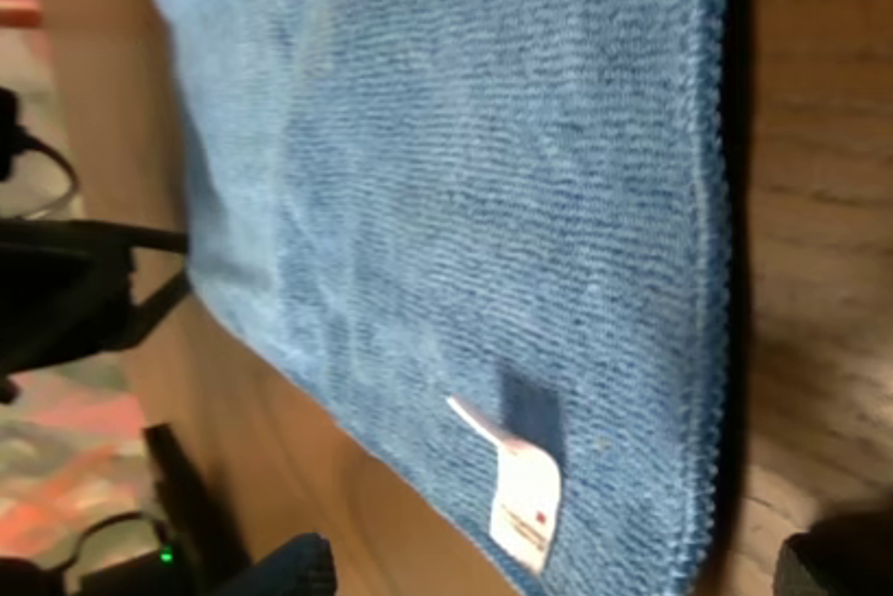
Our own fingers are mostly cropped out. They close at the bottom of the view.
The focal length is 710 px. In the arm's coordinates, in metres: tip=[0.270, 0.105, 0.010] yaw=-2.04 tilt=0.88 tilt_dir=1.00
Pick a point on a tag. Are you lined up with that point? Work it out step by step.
Tag: at (529, 477)
Where the gripper would land if it went straight down: (657, 527)
Gap right in the picture ≈ -0.034 m
Gap up in the picture ≈ -0.008 m (as if seen from straight overhead; perspective puts the point's pixel above the landing spot)
Picture right, in the arm's axes = (cos(yaw), sin(yaw)) = (cos(-2.04), sin(-2.04)) = (-0.452, -0.892)
Picture up, in the arm's axes = (-sin(yaw), cos(yaw)) = (0.892, -0.452)
Move = gap right × picture right + gap up × picture up = -0.034 × (-0.452, -0.892) + (-0.008) × (0.892, -0.452) = (0.008, 0.034) m
New position = tip + move = (0.270, 0.105) + (0.008, 0.034) = (0.278, 0.139) m
Length of the move = √(0.008² + 0.034²) = 0.035 m
Lined up (within 0.02 m)? 0.035 ≥ 0.02, so no
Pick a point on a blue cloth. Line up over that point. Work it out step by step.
Blue cloth: at (457, 186)
Where the gripper would land if it went straight down: (657, 527)
Gap right in the picture ≈ -0.060 m
Gap up in the picture ≈ 0.043 m
Picture right, in the arm's axes = (cos(yaw), sin(yaw)) = (cos(-2.04), sin(-2.04)) = (-0.452, -0.892)
Picture up, in the arm's axes = (-sin(yaw), cos(yaw)) = (0.892, -0.452)
Move = gap right × picture right + gap up × picture up = -0.060 × (-0.452, -0.892) + 0.043 × (0.892, -0.452) = (0.065, 0.034) m
New position = tip + move = (0.270, 0.105) + (0.065, 0.034) = (0.335, 0.139) m
Length of the move = √(0.065² + 0.034²) = 0.073 m
Lined up already (within 0.02 m)? 0.073 ≥ 0.02, so no
